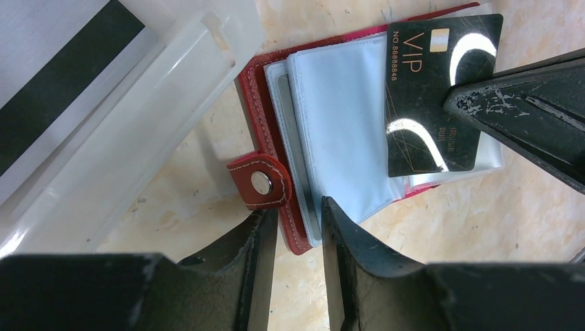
As the camera sees it, on which side, left or right, is the black credit card near (x=434, y=96) free to be touched without a sideways swipe also catching the striped card near (x=55, y=89)?
(a) right
(b) left
-> a
Which answer, right or left, is the true side of the gripper where the striped card near (x=55, y=89) sits in the camera view?
(a) left
(b) right
-> a
Suppose a grasp at the current spot misses the black credit card near (x=434, y=96). Seen from the camera, which side of the empty grasp is the black credit card near (x=434, y=96) on, right or left?
(a) left
(b) right
-> b
